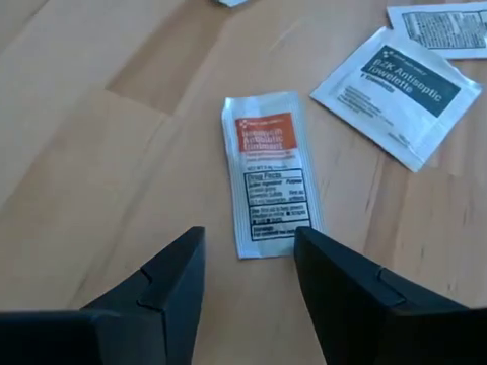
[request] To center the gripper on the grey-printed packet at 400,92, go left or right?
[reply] Right
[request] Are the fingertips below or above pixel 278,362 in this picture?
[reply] Above
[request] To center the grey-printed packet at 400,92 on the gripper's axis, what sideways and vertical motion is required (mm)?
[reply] Right by 63 mm / up by 43 mm
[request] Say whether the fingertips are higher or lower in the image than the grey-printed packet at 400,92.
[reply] Lower
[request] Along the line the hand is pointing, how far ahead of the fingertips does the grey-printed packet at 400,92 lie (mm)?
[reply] Approximately 45 mm
